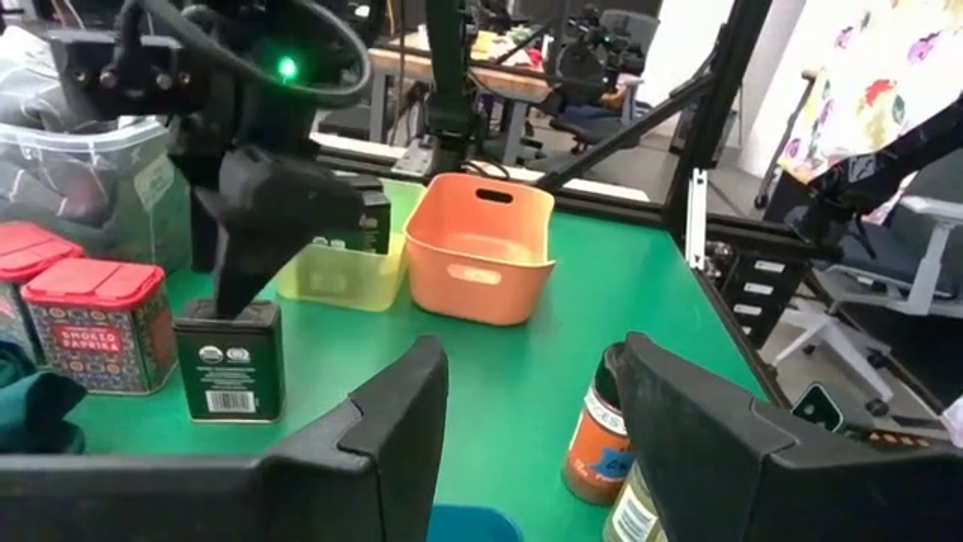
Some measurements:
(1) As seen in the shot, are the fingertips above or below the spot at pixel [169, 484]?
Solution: above
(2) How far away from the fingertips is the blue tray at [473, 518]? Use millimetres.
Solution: 162 millimetres
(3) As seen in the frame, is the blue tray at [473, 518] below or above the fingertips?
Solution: below
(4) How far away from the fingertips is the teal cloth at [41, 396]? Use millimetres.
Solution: 294 millimetres
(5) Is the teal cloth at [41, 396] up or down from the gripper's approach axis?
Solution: down
